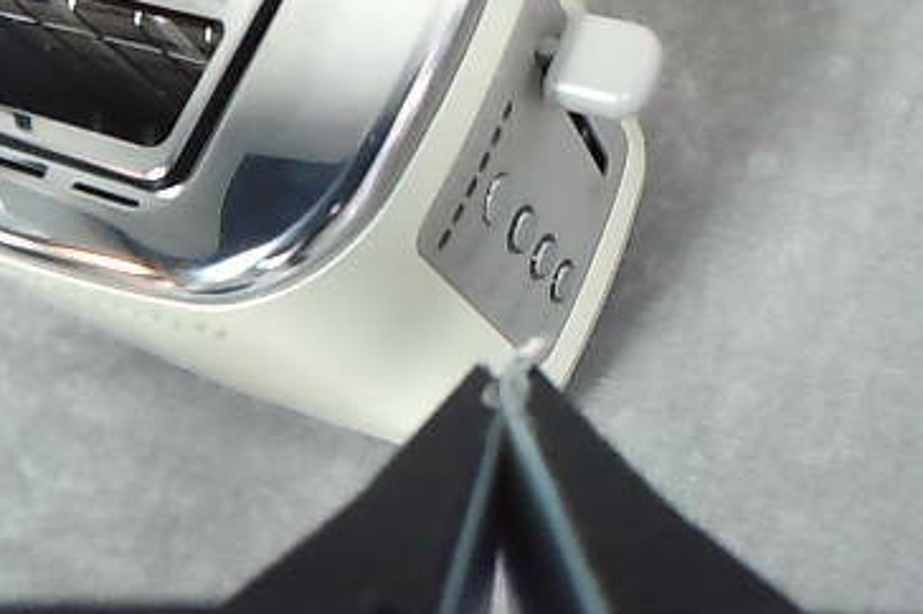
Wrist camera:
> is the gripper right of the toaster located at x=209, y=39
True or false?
True
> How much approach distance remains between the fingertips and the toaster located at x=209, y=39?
18.8 centimeters
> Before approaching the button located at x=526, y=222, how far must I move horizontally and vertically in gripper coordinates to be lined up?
Right by 0.1 centimeters, down by 5.9 centimeters
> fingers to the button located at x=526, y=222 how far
20.1 centimeters
